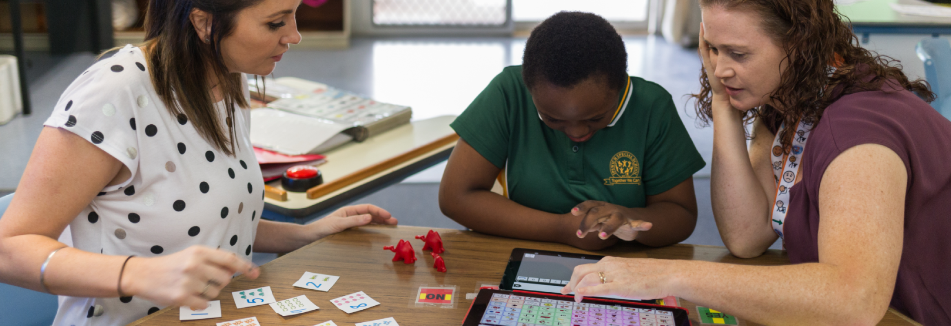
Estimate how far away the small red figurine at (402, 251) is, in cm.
129.7
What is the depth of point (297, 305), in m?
1.123
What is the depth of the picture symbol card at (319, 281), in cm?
121.1
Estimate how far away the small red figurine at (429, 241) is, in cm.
133.8
